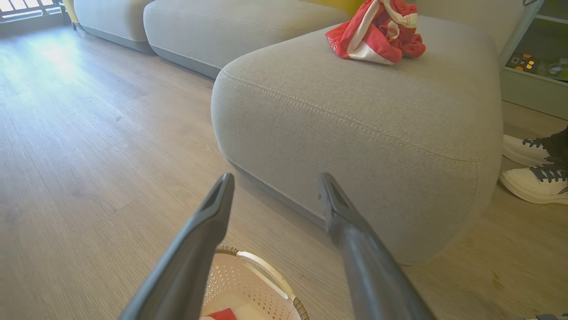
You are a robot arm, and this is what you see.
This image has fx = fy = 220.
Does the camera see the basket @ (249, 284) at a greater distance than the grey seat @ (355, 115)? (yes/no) yes
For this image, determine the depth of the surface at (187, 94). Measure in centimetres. 108.8 centimetres
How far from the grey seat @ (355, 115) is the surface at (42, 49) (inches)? 94.9 inches
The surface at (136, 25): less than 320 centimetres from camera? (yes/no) yes
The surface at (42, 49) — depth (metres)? 1.548 metres
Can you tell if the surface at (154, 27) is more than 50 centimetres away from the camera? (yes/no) yes
